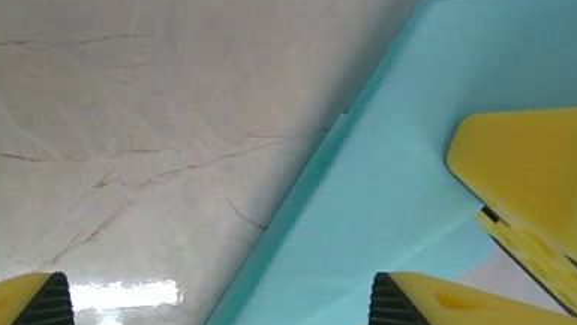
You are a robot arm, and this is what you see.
- Could you estimate how far the creased turquoise paper plane at [558, 3] is from the fingertips of the gripper?
- approx 133mm
